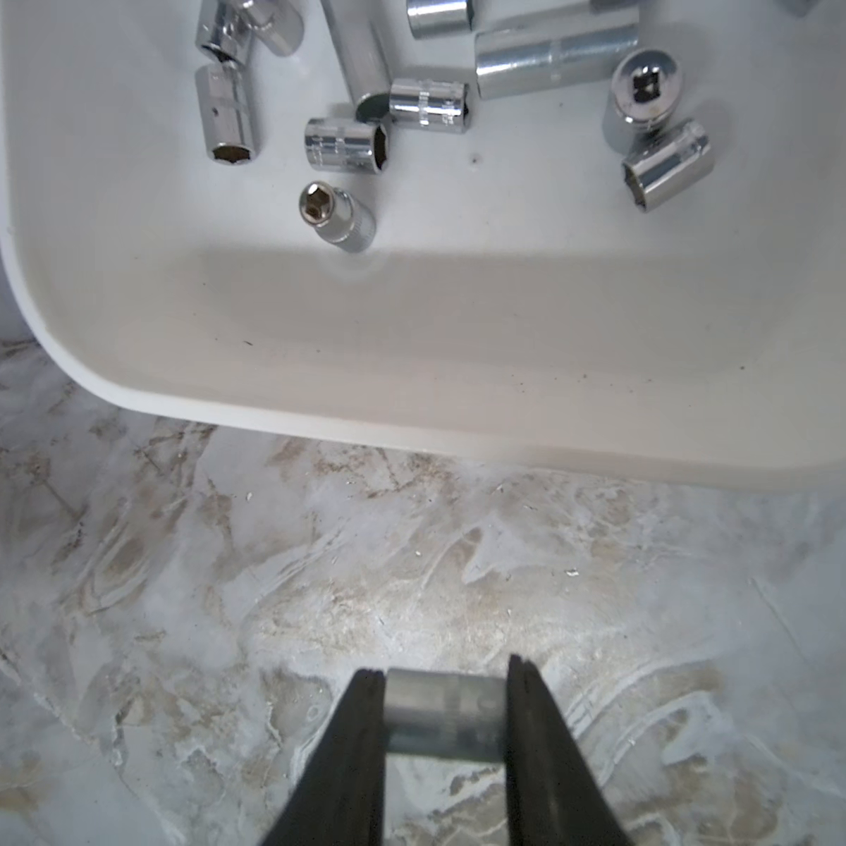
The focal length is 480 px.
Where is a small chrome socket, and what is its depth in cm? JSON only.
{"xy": [337, 216], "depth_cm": 15.0}
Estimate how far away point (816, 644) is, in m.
0.158
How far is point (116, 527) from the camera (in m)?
0.219
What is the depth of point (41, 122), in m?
0.135
